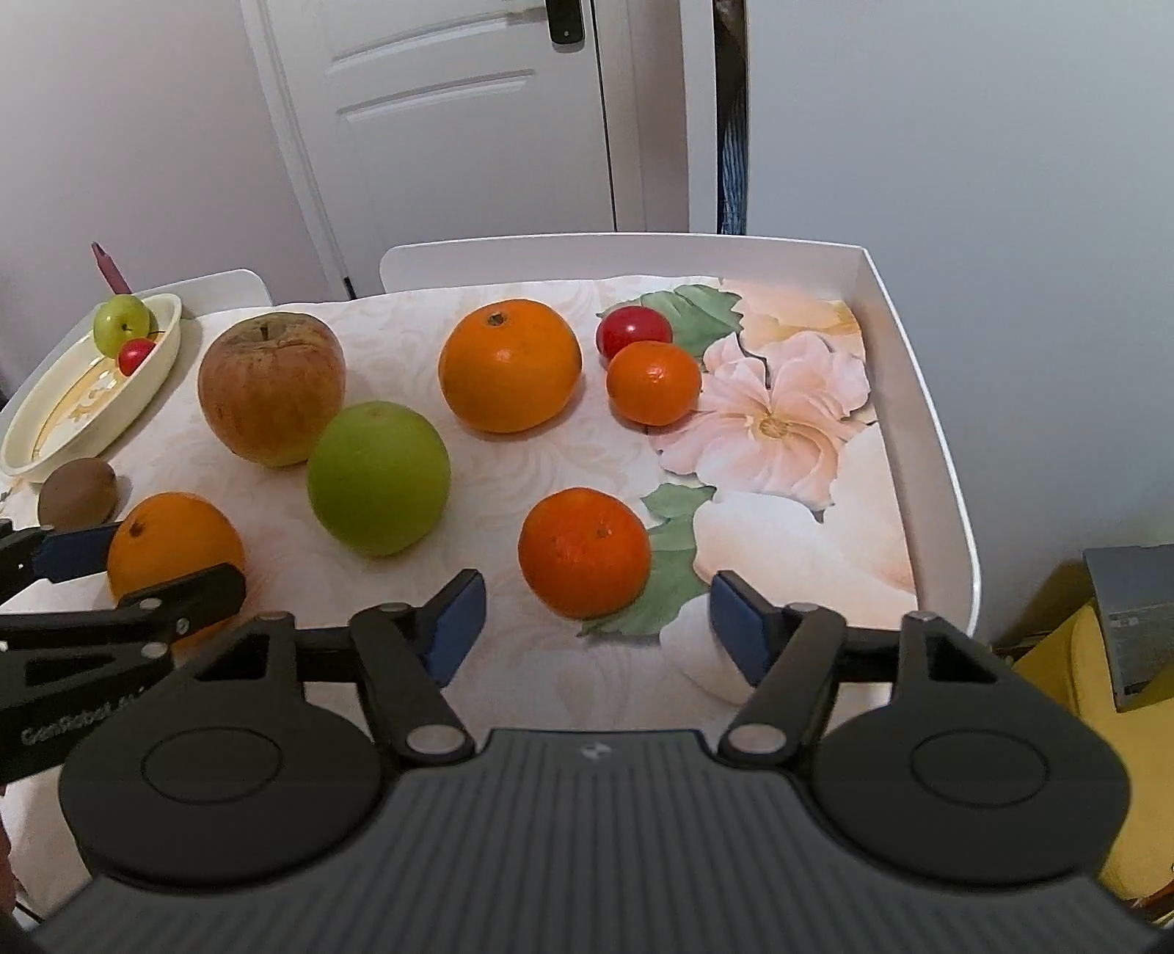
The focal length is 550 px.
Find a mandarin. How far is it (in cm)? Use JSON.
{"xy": [585, 551], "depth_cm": 15.4}
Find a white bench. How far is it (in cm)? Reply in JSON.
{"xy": [946, 470], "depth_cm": 14.3}
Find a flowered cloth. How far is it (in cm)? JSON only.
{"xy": [771, 410], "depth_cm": 22.5}
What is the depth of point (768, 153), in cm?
28.5
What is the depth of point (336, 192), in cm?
118.6
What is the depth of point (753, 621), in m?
0.104
